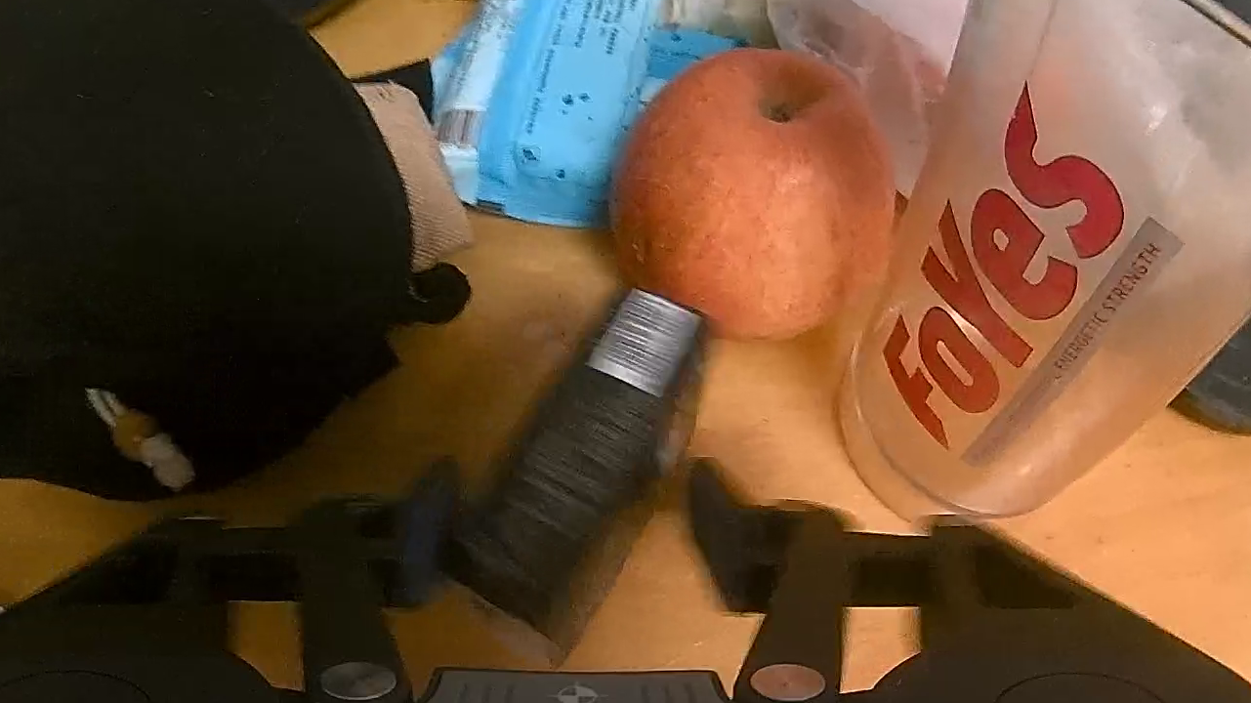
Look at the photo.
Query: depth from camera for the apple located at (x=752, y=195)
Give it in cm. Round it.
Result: 16 cm
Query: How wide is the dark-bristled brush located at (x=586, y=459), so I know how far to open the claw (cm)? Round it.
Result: 3 cm
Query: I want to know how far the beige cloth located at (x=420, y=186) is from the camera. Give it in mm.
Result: 181 mm
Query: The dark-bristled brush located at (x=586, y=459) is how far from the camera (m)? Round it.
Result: 0.12 m
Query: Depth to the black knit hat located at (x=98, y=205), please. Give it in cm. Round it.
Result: 12 cm
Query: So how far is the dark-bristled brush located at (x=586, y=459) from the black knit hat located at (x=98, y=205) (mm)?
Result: 103 mm
